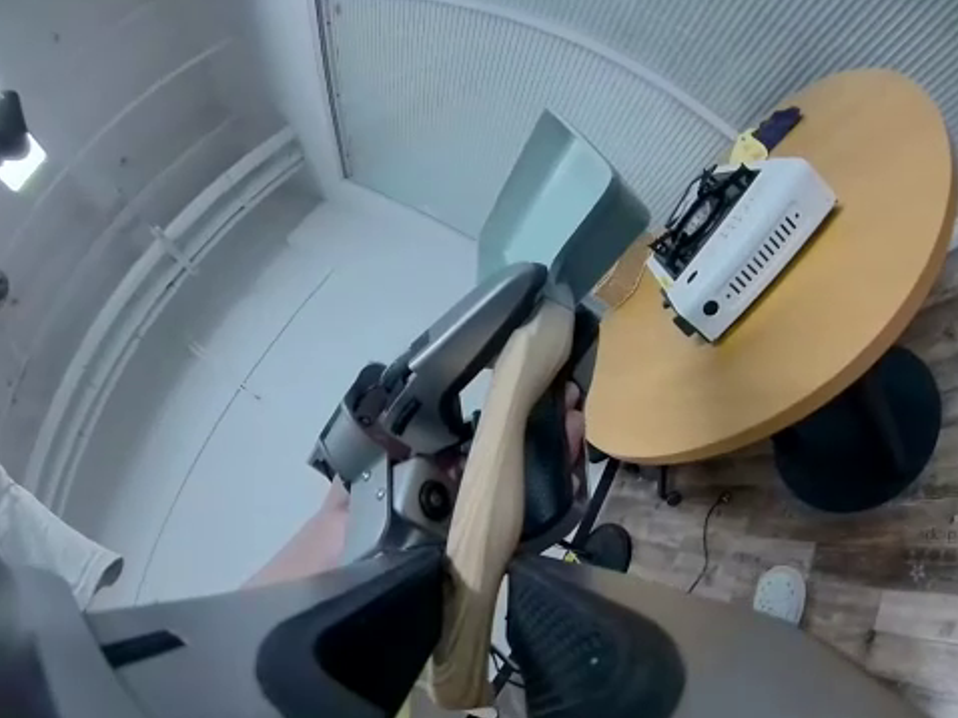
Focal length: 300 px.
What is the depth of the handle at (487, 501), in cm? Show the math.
Real size ~ 2.4 cm
Edges: (457, 495), (524, 510)
Size in pixels = sqrt((524 - 457)**2 + (510 - 495)**2) = 69 px
Depth = focal length * real size / size in pixels = 300 * 2.4 / 69 = 10.4 cm
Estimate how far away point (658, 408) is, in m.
0.423
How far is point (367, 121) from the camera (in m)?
1.102
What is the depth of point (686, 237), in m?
0.397
